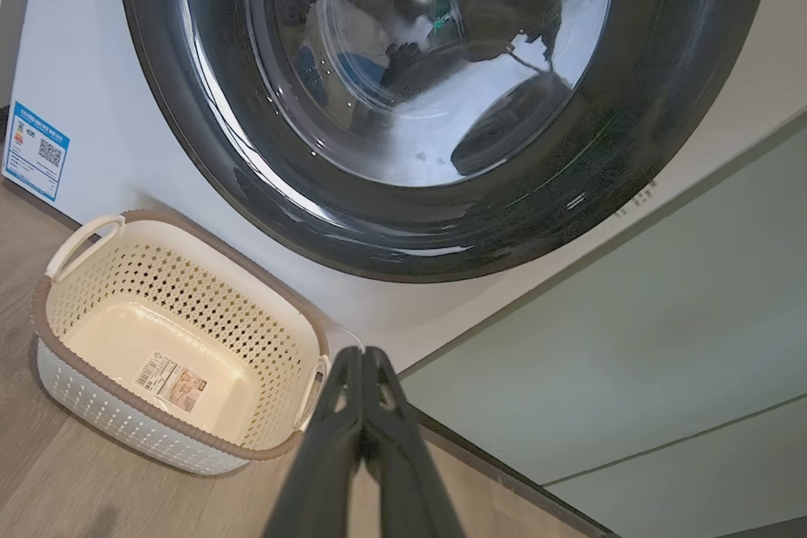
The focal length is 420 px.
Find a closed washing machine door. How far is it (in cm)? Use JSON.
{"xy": [262, 208], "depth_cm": 44.3}
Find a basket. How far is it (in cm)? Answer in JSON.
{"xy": [108, 417], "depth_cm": 40.9}
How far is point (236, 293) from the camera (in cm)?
56.0
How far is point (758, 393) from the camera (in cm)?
55.6
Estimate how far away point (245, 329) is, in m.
0.586
